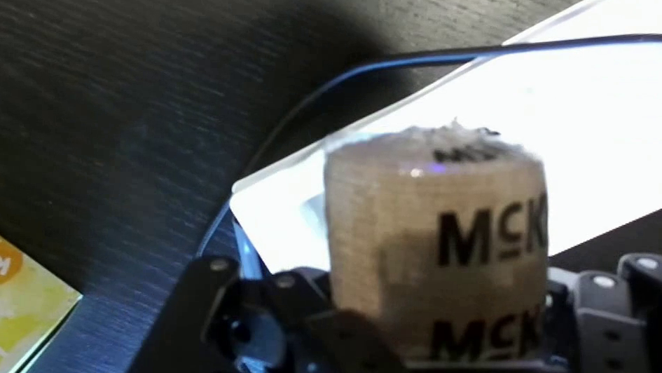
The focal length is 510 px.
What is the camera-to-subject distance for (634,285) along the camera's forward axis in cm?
12.8

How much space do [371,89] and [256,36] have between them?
0.183 feet

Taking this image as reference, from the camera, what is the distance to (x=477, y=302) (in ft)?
0.37

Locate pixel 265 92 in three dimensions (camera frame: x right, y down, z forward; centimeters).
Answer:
(-3.0, -4.3, 23.3)

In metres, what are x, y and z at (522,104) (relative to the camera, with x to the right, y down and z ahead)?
(0.081, -0.035, 0.221)

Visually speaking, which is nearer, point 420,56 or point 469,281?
point 469,281

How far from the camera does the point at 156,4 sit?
22.2 centimetres

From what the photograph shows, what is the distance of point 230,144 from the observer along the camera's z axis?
24.0cm

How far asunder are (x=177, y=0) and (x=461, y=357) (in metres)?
0.19

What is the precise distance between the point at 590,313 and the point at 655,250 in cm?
18.2

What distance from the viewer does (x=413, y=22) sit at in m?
0.22

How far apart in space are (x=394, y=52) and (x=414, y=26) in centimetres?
1.3

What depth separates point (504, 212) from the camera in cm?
11.0

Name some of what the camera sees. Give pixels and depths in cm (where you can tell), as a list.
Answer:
- cable [417,59]
- brown packet [423,242]: 10.9 cm

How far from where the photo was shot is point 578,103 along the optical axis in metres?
0.22

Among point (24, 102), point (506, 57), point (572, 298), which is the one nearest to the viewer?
point (572, 298)

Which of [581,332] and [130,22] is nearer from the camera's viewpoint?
[581,332]

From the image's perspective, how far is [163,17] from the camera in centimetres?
22.3
